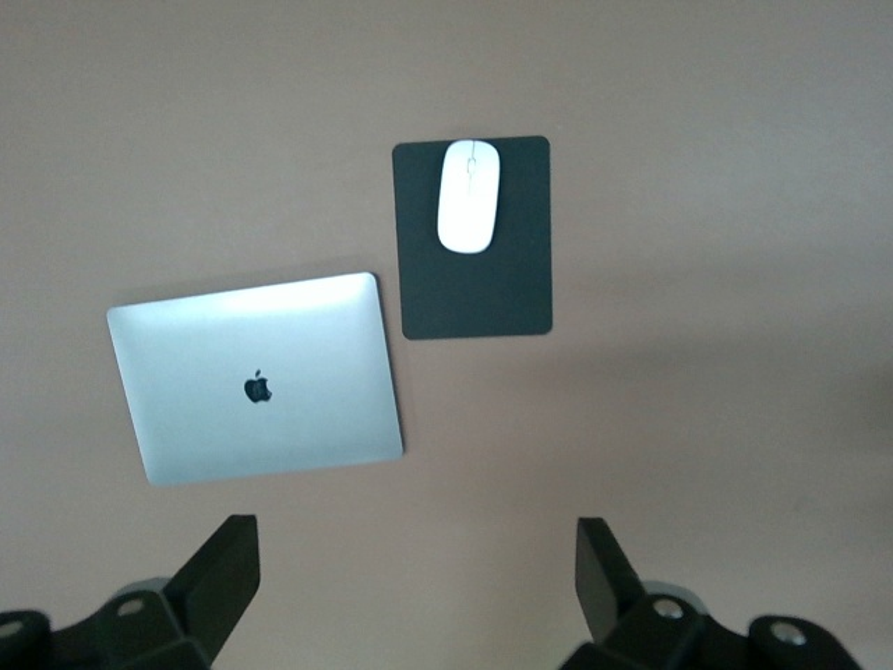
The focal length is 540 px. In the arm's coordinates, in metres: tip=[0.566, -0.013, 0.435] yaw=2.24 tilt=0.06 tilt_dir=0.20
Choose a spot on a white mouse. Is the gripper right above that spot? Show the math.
White mouse: at (469, 177)
Spot straight below the gripper: (452, 341)
Offset right in the picture ≈ 0.022 m
Offset up in the picture ≈ 0.171 m
Picture right, in the arm's axes = (cos(yaw), sin(yaw)) = (cos(2.24), sin(2.24)) = (-0.620, 0.784)
Picture up, in the arm's axes = (-sin(yaw), cos(yaw)) = (-0.784, -0.620)
Move = offset right * picture right + offset up * picture up = 0.022 * (-0.620, 0.784) + 0.171 * (-0.784, -0.620) = (-0.148, -0.089) m
Goal = tip + move = (0.566, -0.013) + (-0.148, -0.089) = (0.418, -0.102) m
Length of the move = sqrt((-0.148)^2 + (-0.089)^2) = 0.173 m
Lined up (within 0.02 m)? 0.173 >= 0.02, so no
